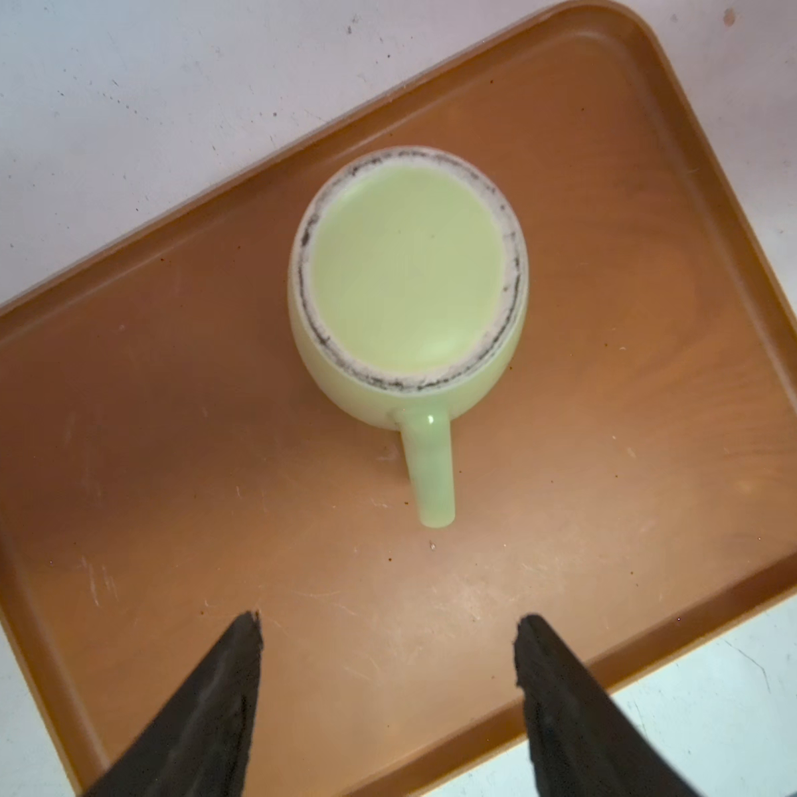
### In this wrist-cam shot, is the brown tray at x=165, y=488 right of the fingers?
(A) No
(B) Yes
(A)

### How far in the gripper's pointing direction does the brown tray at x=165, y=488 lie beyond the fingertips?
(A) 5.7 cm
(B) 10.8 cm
(B)

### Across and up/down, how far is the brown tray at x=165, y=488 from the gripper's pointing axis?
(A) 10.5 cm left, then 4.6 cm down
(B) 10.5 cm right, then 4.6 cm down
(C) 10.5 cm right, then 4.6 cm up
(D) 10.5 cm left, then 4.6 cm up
(A)

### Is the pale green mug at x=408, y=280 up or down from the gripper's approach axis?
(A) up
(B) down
(A)

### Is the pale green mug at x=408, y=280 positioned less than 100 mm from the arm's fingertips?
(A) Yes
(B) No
(A)

